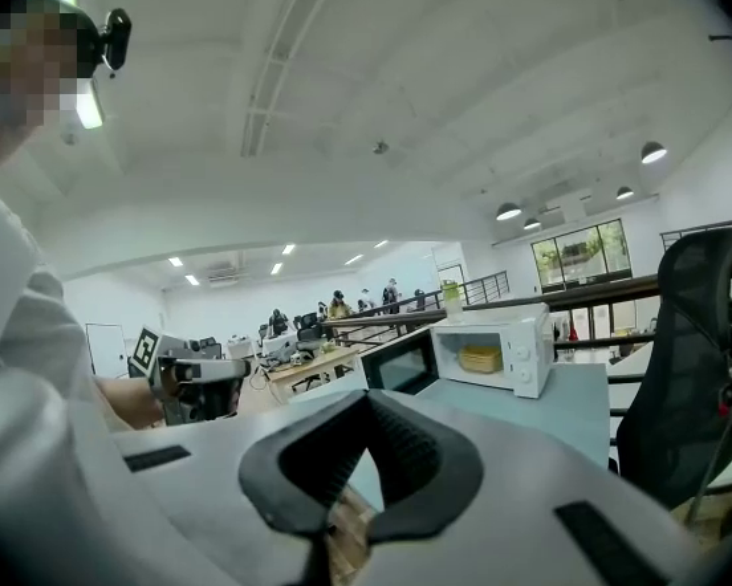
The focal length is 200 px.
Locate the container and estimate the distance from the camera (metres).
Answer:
(480, 361), 0.674 metres

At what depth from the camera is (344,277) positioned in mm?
5599

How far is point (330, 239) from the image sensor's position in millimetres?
2763

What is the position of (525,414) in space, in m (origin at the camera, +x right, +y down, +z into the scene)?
(0.454, 0.350, 0.427)

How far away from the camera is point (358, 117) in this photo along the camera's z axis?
2165mm

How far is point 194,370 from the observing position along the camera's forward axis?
206 millimetres

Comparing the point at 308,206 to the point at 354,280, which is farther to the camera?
the point at 354,280

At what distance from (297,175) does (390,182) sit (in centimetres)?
174.3

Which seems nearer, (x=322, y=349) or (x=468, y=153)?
(x=322, y=349)

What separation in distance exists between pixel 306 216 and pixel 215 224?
115.2cm

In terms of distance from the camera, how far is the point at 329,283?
18.503 feet

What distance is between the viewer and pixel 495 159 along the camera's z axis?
3.268 metres

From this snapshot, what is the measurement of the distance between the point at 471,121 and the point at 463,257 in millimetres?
3279

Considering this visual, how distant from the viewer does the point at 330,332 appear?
257.6cm

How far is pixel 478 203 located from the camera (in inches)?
194.11

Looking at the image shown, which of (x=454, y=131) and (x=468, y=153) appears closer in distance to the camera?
(x=454, y=131)

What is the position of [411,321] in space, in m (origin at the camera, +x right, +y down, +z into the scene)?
(0.313, 0.197, 1.346)

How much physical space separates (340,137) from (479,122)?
2307 millimetres
